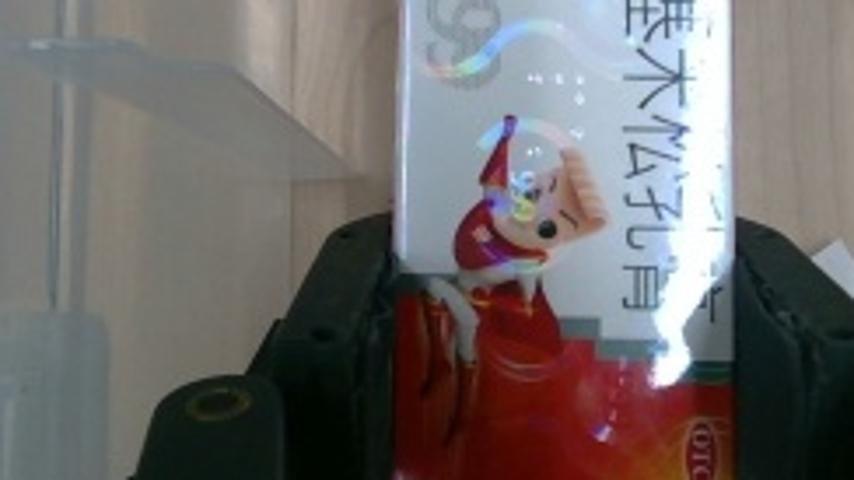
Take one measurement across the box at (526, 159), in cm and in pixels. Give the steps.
Physical size ≈ 3.9 cm
Opposite edges: (400, 159), (729, 159)
Apparent size = 729 - 400 = 329 px
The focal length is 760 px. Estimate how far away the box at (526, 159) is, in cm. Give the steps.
Depth = focal length × physical size / apparent size = 760 × 3.9 / 329 = 9.0 cm
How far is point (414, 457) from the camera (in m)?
0.09
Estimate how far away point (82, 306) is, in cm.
17.5
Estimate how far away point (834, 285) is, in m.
0.08
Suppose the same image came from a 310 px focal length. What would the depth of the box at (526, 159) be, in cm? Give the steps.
Depth = focal length × physical size / apparent size = 310 × 3.9 / 329 = 3.7 cm
